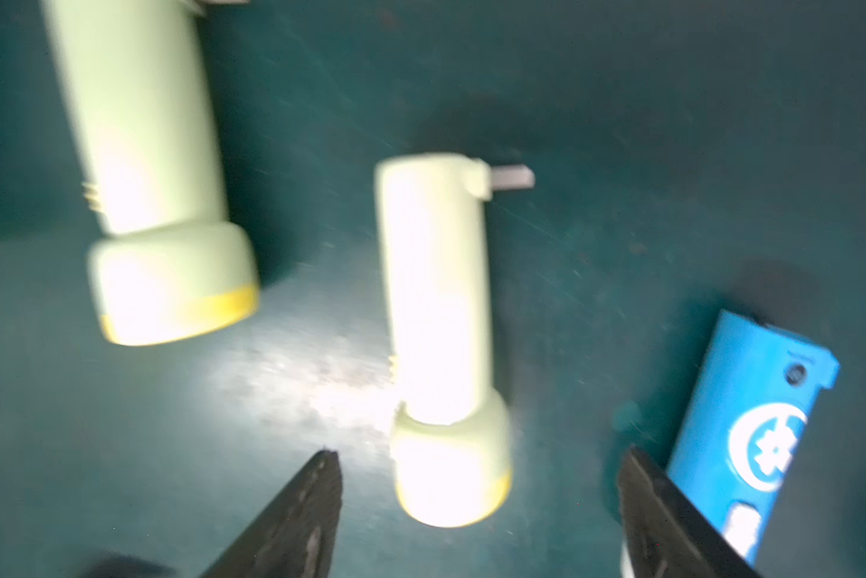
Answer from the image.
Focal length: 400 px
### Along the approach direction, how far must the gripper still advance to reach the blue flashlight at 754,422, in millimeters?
43 millimeters.

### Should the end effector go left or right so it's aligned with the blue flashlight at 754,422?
Right.

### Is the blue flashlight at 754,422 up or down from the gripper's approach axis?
Down.

